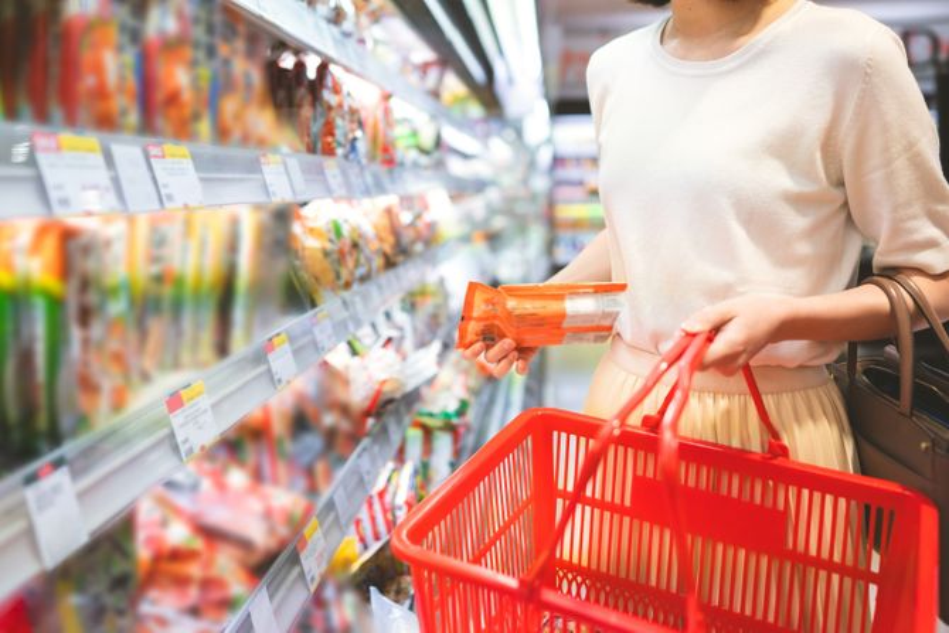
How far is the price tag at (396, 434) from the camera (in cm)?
179.5
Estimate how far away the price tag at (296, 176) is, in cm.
130.4
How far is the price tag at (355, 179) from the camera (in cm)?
168.8
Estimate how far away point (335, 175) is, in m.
1.532
